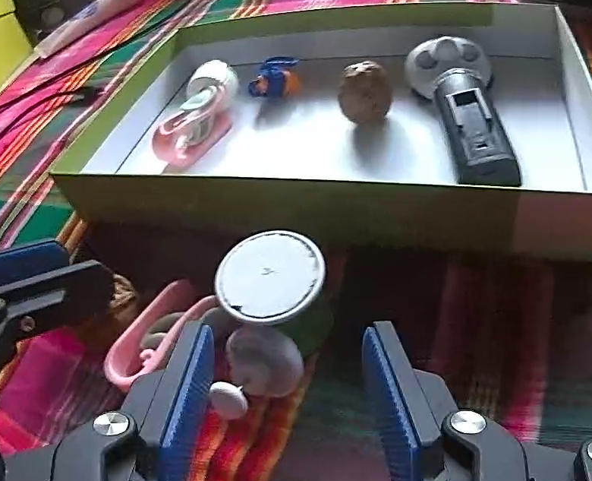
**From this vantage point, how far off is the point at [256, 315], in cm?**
It's roughly 13.5 centimeters from the lens.

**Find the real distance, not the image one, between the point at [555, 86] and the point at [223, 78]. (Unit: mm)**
My estimate is 181 millimeters.

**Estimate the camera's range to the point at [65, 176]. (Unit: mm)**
I'd say 199 millimeters.

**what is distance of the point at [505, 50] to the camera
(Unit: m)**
Roughly 0.232 meters.

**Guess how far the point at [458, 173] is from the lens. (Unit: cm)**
About 17.5 centimeters.

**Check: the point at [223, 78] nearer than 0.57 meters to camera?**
Yes

